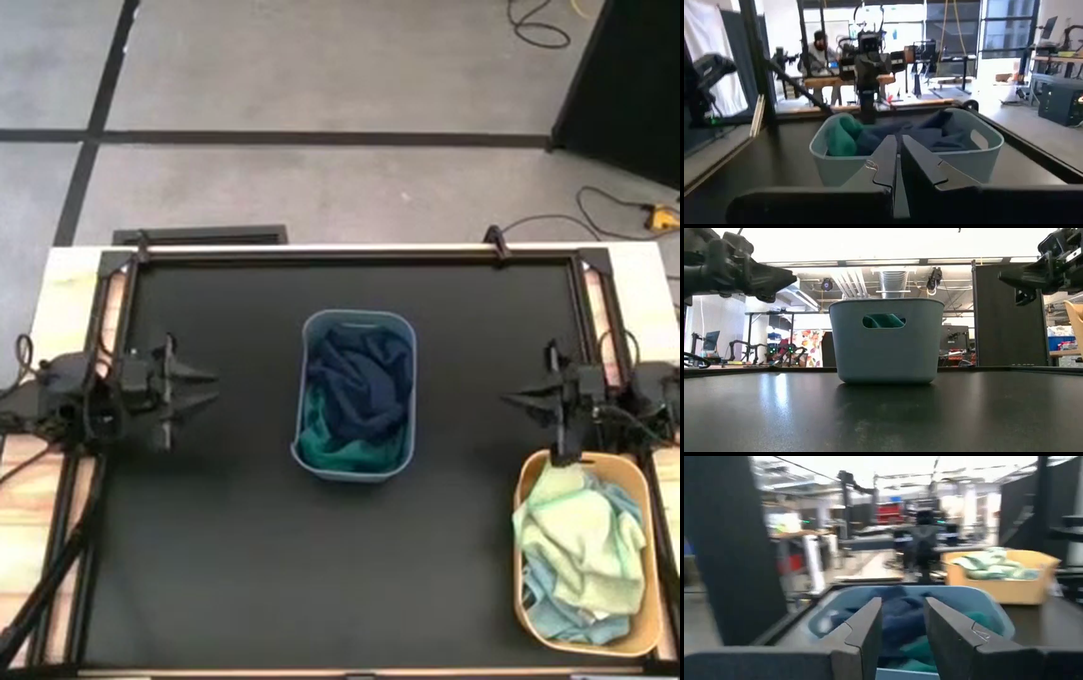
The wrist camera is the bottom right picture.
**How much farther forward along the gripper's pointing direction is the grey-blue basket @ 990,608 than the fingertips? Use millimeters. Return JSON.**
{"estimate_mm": 174}

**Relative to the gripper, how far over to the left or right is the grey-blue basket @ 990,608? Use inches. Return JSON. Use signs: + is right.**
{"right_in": 5.9}

